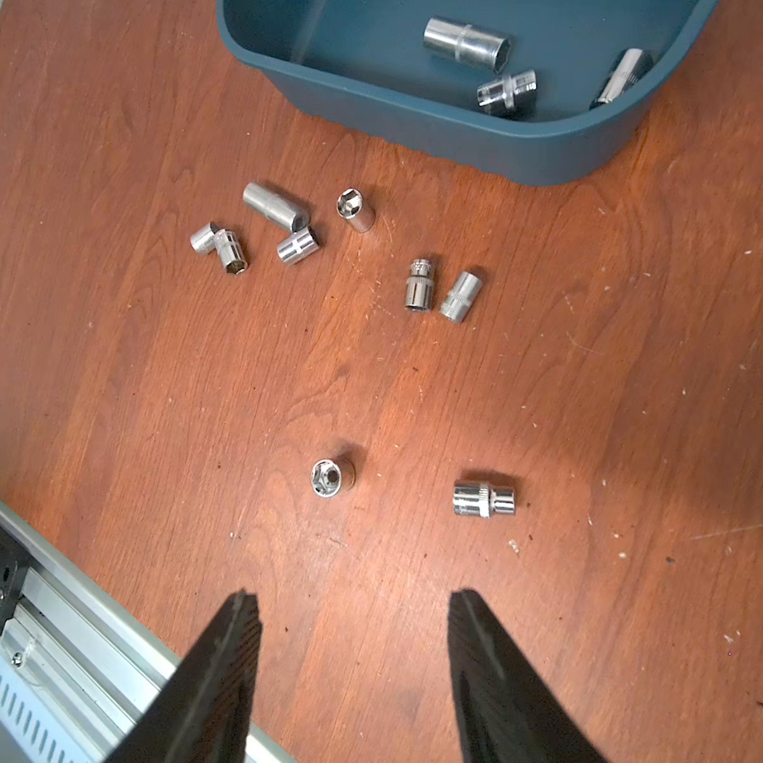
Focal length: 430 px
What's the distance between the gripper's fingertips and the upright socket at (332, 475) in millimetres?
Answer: ~149 mm
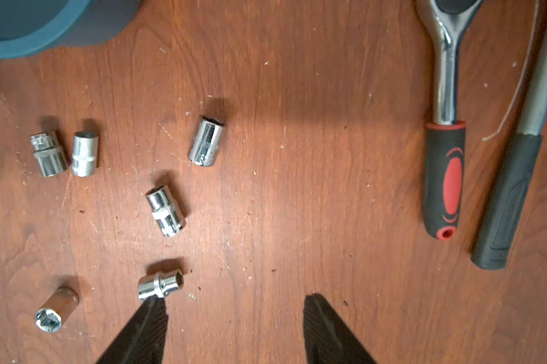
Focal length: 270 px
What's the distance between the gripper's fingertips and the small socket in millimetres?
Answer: ~111 mm
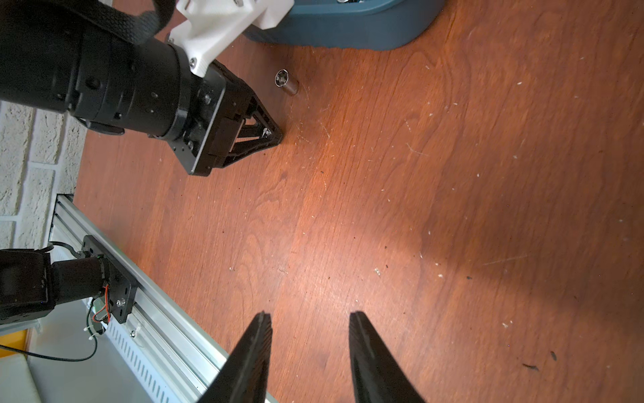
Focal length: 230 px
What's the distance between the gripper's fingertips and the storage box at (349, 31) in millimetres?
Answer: ~190 mm
